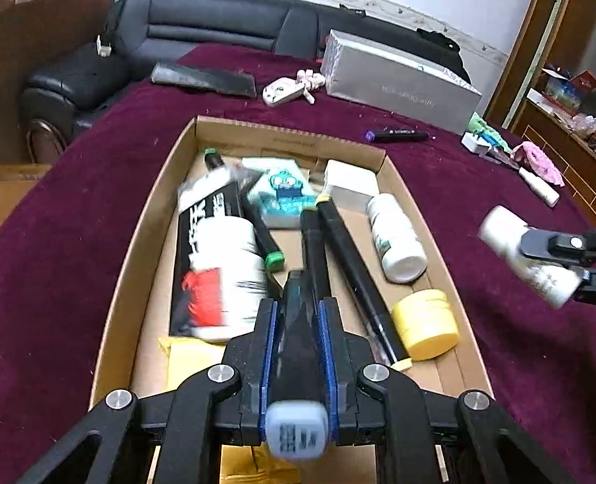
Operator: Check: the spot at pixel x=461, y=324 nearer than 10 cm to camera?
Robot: no
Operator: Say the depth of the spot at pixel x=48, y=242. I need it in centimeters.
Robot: about 18.2 cm
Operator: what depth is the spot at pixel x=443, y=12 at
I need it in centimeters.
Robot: about 137.7 cm
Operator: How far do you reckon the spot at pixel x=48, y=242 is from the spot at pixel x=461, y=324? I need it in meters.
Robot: about 0.283 m
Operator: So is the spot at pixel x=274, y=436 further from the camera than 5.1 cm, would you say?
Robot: yes
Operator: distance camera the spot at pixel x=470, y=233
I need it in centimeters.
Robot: about 33.5 cm
